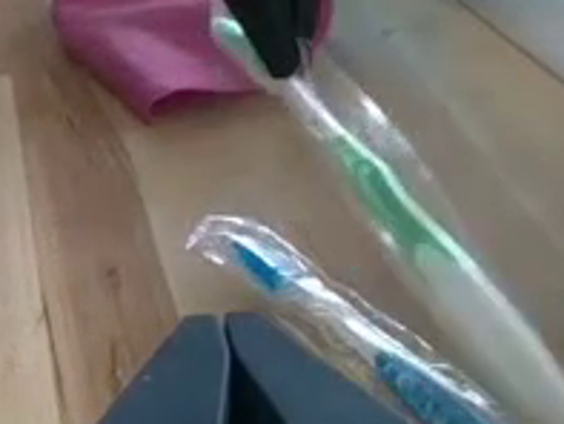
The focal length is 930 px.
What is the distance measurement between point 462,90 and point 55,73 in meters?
0.182

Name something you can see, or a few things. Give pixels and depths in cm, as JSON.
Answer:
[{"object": "blue-handled toothbrush", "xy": [359, 353], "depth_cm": 29.5}, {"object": "green handle", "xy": [416, 233], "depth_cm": 33.2}]

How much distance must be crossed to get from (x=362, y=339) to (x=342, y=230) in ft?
0.181

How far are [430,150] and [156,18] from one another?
0.136m

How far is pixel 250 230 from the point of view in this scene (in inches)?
13.02

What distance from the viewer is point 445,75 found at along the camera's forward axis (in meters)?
0.422

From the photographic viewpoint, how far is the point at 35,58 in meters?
0.432

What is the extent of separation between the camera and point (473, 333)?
301 mm

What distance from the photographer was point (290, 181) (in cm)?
36.3

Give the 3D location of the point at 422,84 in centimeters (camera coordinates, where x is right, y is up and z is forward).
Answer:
(5.9, 5.6, 41.8)

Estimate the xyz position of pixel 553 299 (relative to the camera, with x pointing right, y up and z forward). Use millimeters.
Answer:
(86, -28, 318)

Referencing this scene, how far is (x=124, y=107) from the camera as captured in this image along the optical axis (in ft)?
1.319

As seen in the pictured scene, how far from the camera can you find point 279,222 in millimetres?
345

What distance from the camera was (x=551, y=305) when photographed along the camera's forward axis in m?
0.317
